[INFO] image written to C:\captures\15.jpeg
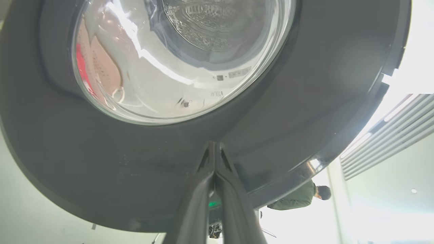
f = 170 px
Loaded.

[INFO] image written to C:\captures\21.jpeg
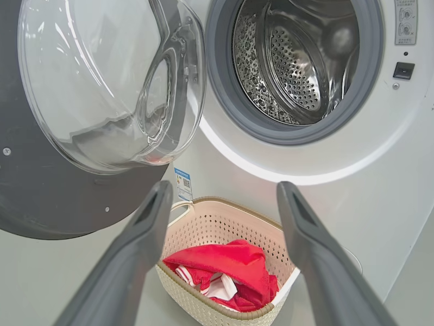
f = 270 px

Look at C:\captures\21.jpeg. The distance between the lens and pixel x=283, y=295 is 385 millimeters.
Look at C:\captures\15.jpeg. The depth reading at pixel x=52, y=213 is 416 millimeters.
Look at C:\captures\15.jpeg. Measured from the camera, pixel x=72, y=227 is 464 millimeters away.
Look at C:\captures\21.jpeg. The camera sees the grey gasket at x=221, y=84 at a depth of 530 millimeters.
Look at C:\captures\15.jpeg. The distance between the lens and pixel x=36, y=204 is 386 millimeters.
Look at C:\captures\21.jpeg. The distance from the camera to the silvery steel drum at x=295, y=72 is 760 millimeters.
